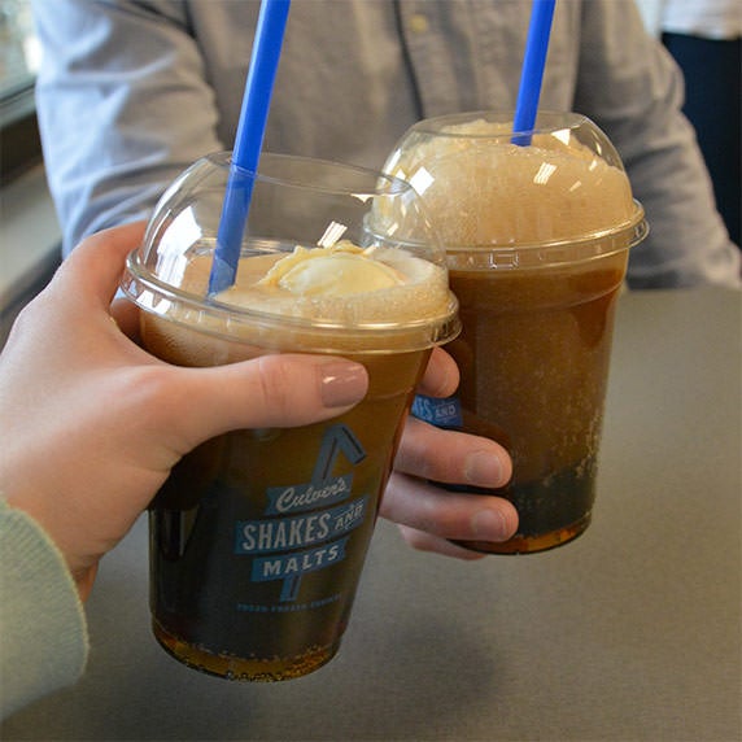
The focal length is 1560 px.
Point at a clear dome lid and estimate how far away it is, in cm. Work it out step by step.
Location: (306, 234)
Edge pixels: (145, 241), (446, 273)
Span in the image = √((446 - 145)² + (273 - 241)²) = 303 px
Physical span ≈ 9.1 cm
Depth = focal length × physical span / span in the image = 1560 × 9.1 / 303 = 46.9 cm
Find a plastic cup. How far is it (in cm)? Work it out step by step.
Location: (289, 481)
Edge pixels: (251, 680), (309, 162)
Span in the image = √((309 - 251)² + (680 - 162)²) = 521 px
Physical span ≈ 15.6 cm
Depth = focal length × physical span / span in the image = 1560 × 15.6 / 521 = 46.7 cm
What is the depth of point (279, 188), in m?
0.466
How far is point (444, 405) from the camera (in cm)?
53.6
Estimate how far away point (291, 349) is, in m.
0.433
